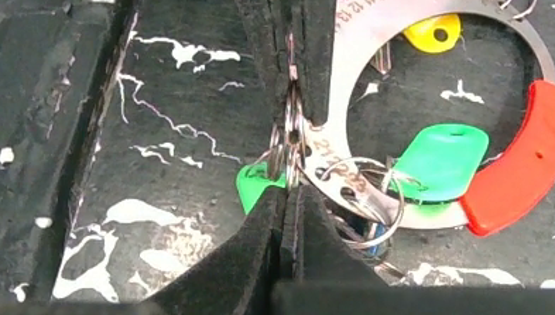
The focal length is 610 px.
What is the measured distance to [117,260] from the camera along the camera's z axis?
22.5 centimetres

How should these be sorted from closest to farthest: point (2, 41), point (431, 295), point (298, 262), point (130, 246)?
point (431, 295)
point (298, 262)
point (130, 246)
point (2, 41)

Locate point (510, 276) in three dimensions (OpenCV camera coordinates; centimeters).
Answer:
(8.3, 4.2, 21.5)

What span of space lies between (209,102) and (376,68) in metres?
0.065

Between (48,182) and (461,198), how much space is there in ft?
0.500

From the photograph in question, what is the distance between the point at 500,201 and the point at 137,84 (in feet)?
0.464

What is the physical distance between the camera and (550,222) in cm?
21.8

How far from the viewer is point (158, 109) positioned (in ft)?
0.774

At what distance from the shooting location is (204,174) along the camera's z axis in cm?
23.0

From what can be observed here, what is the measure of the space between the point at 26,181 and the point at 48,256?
0.030m

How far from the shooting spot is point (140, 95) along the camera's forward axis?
238 mm

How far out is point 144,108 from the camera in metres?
0.236

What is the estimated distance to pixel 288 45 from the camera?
0.457ft

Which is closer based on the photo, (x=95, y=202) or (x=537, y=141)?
(x=537, y=141)

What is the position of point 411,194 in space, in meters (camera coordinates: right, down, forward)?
(0.036, 0.010, 0.161)

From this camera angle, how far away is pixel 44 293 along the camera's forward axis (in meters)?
0.228

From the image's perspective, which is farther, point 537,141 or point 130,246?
point 130,246

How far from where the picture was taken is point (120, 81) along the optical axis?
0.239 meters

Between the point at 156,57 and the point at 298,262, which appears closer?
the point at 298,262

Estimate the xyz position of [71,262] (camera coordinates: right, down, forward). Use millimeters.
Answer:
(-73, 37, 225)

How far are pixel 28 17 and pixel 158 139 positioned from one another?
0.076 metres

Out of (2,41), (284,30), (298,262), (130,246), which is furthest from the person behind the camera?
(2,41)

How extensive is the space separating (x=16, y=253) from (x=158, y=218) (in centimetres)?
5.3
